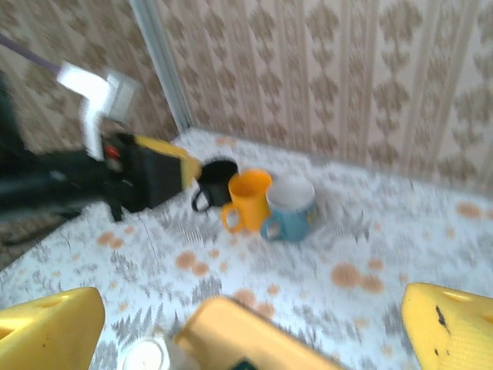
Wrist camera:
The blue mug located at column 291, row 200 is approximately 0.09 metres in width.
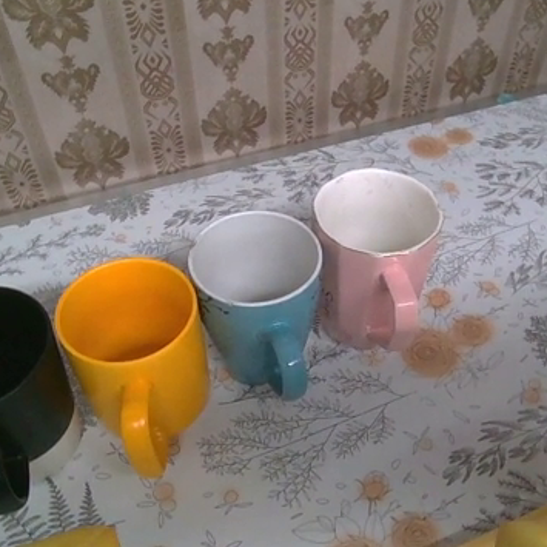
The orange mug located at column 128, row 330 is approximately 0.08 metres in width.
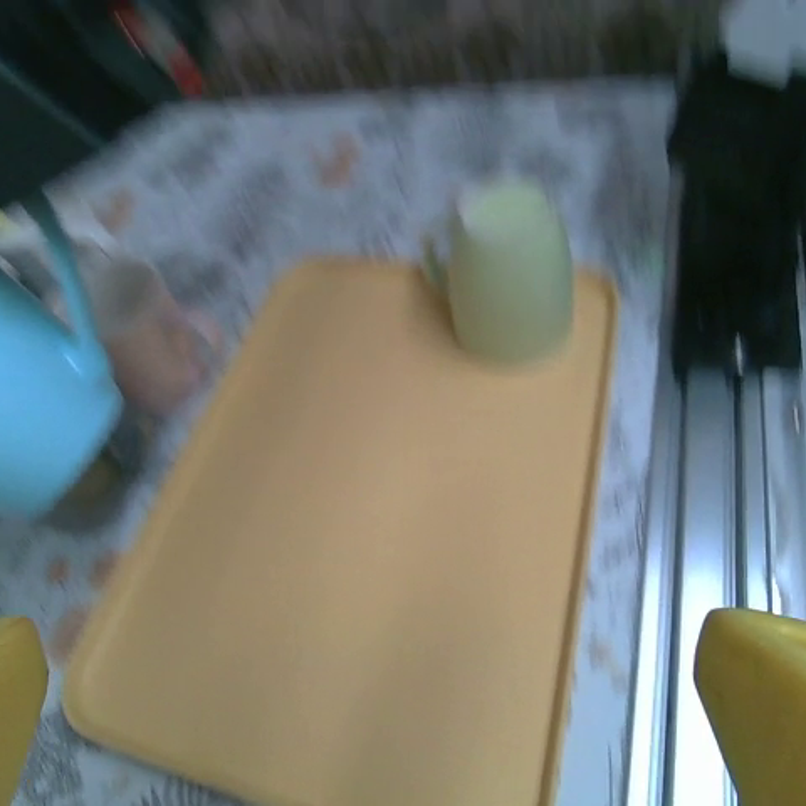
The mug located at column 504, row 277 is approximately 0.08 metres in width.
